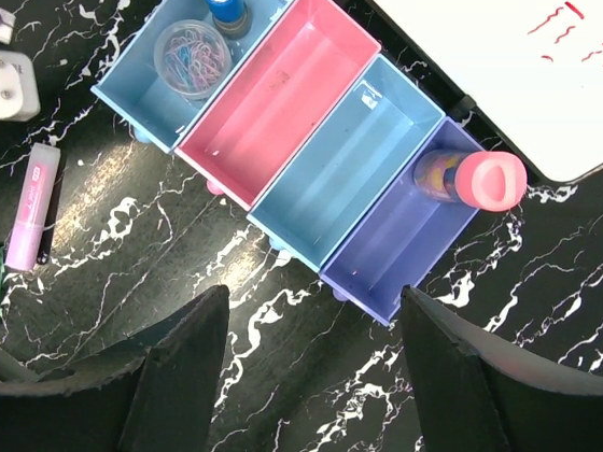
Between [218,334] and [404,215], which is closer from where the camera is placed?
[218,334]

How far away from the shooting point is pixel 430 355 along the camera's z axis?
0.355 ft

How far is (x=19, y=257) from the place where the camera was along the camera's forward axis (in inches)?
15.49

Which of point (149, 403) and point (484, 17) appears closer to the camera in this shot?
point (149, 403)

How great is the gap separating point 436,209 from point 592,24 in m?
0.19

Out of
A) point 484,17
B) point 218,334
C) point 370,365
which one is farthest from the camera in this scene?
point 370,365

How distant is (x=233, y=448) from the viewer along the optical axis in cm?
44.3

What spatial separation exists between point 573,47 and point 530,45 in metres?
0.03

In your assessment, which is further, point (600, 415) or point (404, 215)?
point (404, 215)

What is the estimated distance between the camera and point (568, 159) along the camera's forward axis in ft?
1.25

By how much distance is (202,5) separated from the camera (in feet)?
1.17

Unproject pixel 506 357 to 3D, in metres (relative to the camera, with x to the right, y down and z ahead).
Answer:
(0.041, 0.026, 0.081)

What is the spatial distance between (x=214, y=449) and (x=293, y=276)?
0.679 feet

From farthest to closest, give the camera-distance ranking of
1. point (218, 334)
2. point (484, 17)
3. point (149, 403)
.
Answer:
1. point (484, 17)
2. point (218, 334)
3. point (149, 403)

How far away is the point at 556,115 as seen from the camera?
36.6 cm

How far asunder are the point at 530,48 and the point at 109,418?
0.40m

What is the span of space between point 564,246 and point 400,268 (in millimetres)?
188

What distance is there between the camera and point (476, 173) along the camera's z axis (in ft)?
0.96

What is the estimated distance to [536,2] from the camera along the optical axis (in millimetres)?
327

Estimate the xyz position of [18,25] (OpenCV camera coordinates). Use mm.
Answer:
(-251, -178, 388)

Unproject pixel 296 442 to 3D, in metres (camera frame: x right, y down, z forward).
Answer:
(-0.005, 0.234, 0.445)

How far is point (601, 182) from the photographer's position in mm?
427

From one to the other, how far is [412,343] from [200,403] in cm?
6.5
